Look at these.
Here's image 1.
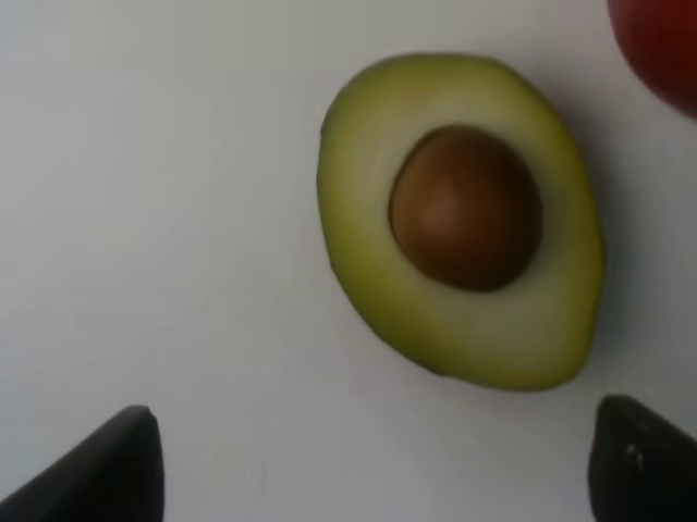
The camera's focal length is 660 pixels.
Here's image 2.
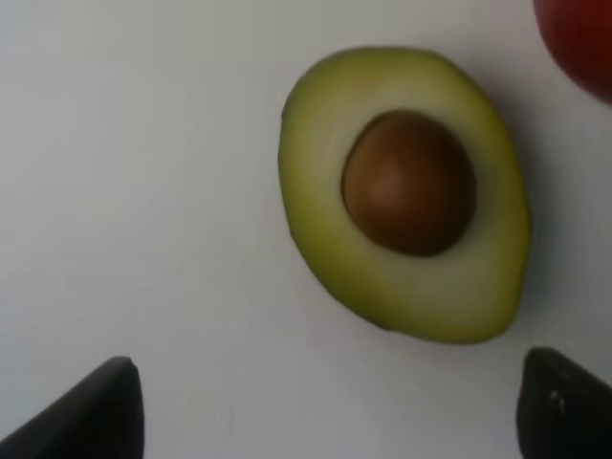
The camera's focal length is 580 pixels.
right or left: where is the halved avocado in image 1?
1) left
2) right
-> 2
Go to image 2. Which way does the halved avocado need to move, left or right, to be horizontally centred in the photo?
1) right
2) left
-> 2
